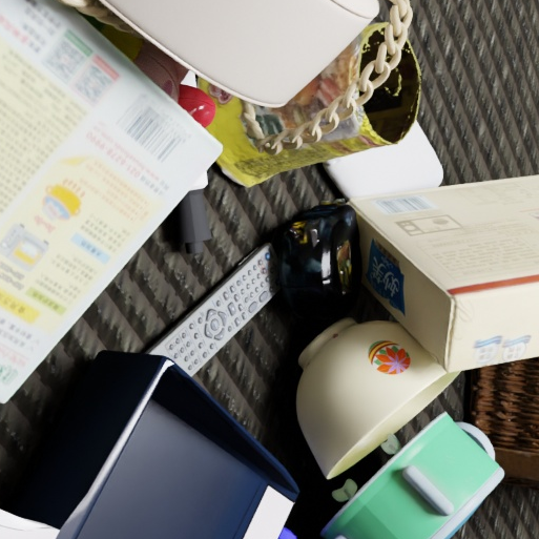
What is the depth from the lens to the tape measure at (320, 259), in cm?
63.6
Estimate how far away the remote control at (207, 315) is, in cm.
59.5
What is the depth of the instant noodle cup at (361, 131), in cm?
57.7
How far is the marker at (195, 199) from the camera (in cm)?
56.0
